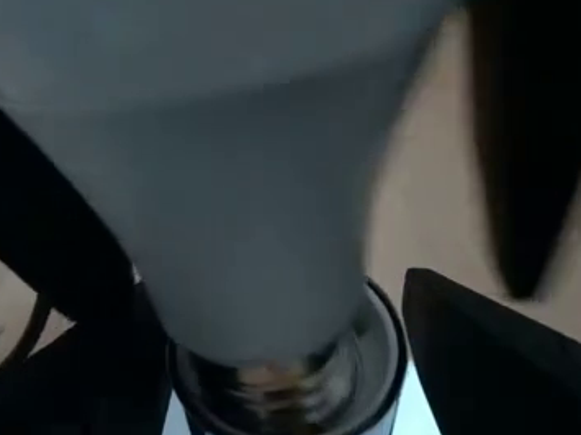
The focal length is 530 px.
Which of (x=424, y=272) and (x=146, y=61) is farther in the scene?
(x=424, y=272)

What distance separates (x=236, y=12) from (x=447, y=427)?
77 millimetres

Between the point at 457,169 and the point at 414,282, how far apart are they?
0.158 meters

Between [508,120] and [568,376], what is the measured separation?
0.032m

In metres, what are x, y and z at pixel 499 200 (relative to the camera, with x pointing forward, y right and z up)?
(0.072, 0.027, 0.002)

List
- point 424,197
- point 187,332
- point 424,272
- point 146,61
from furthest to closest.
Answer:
1. point 424,197
2. point 424,272
3. point 187,332
4. point 146,61

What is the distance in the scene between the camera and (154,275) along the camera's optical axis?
0.221 feet

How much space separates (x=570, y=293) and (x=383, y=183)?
0.279ft

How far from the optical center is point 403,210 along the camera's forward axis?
0.230 m

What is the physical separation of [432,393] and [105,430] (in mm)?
58

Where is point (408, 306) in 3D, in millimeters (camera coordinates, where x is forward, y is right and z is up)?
(107, 23, -17)

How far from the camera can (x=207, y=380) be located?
8.5cm

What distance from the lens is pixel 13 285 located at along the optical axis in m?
0.209

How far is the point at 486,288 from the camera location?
19.8 cm

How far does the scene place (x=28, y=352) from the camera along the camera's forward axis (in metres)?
0.187

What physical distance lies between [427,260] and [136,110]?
177 mm

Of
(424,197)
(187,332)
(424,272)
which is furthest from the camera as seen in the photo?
(424,197)

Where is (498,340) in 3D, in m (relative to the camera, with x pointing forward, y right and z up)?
(0.077, 0.029, -0.017)

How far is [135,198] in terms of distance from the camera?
56 millimetres

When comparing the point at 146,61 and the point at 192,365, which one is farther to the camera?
the point at 192,365

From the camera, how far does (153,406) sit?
85mm

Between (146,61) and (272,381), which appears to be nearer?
(146,61)

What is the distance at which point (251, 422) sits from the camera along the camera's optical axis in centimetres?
8.6
